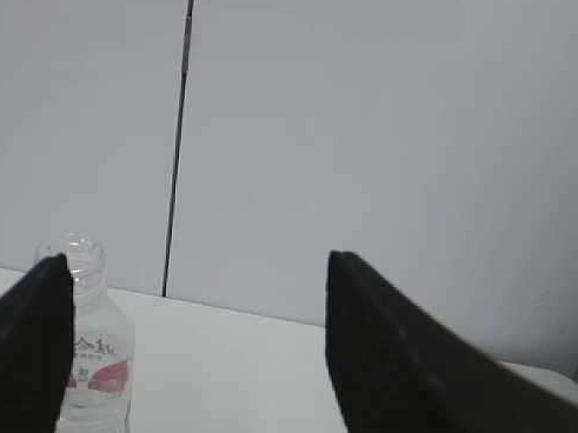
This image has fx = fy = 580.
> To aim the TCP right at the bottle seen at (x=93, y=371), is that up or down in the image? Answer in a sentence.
Seen from the hand camera, aiming at the bottle seen at (x=93, y=371) calls for a shift down.
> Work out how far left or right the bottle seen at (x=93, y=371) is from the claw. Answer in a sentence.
Measured sideways from the fingers, the position of the bottle seen at (x=93, y=371) is 4.6 cm left.
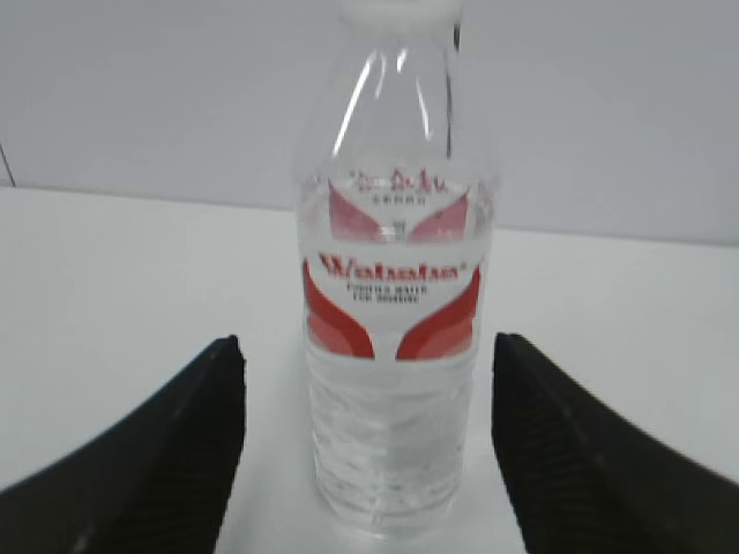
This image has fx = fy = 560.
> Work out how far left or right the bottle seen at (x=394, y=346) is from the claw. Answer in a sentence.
Measured sideways from the fingers, the position of the bottle seen at (x=394, y=346) is 0.9 cm right.
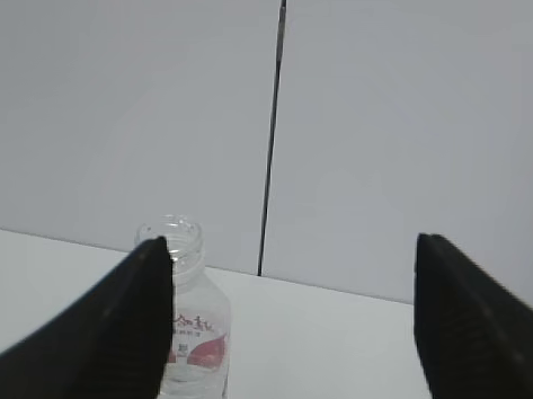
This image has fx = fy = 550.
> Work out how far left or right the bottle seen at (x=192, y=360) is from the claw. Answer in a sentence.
Measured sideways from the fingers, the position of the bottle seen at (x=192, y=360) is 4.6 cm left.
